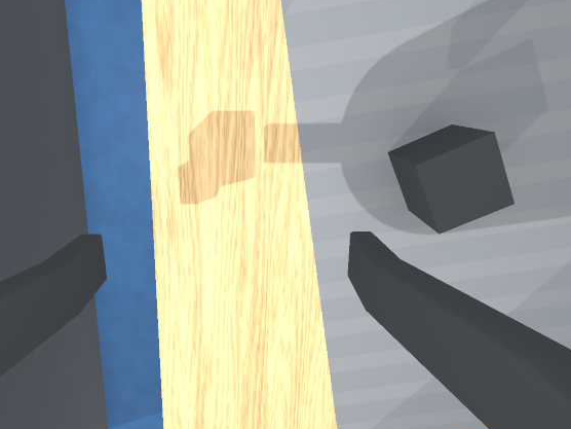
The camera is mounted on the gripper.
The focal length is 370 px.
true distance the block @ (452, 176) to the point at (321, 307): 0.108 metres
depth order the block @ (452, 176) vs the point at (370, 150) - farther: the point at (370, 150)
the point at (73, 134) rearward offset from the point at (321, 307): 0.577 metres
